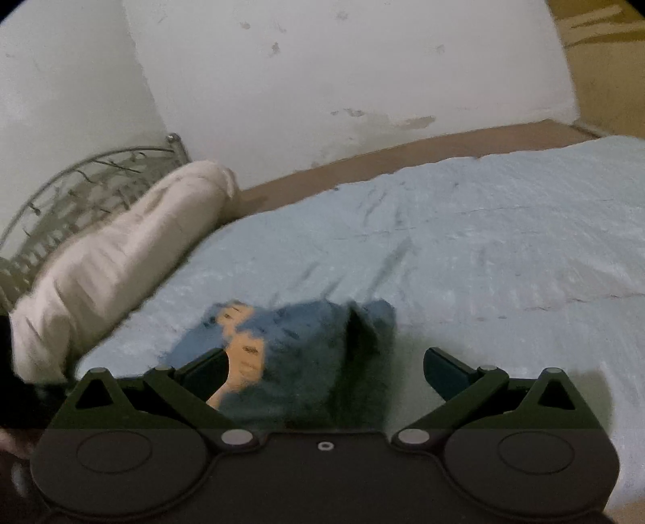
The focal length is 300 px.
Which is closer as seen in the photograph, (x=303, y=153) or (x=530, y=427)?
(x=530, y=427)

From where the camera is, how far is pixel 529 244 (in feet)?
0.88

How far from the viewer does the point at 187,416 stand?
0.06 m

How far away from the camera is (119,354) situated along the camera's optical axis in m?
0.41

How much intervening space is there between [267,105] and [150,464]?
5.689 ft

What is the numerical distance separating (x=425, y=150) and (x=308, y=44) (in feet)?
2.69

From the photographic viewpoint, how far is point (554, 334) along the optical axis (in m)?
0.16

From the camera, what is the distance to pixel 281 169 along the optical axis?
5.452ft

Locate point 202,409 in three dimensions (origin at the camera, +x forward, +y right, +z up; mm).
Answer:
(66, -31, -33)

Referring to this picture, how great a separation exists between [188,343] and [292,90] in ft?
4.90

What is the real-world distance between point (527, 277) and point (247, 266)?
0.43 meters

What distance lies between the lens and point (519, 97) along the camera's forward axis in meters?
0.97

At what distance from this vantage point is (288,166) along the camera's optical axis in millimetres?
1635

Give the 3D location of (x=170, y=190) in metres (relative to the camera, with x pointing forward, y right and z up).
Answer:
(0.903, -0.534, 0.295)

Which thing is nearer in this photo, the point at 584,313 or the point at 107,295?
the point at 584,313

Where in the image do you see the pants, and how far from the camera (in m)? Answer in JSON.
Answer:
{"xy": [306, 346], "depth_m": 0.213}

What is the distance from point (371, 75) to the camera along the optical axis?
118.3cm
